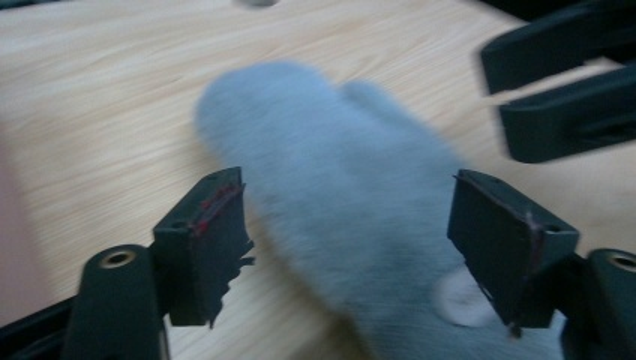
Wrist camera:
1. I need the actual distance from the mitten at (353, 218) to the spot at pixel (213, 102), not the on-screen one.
0.101 metres
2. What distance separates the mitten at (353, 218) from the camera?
0.132 metres
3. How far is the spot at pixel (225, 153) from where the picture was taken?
0.163 metres
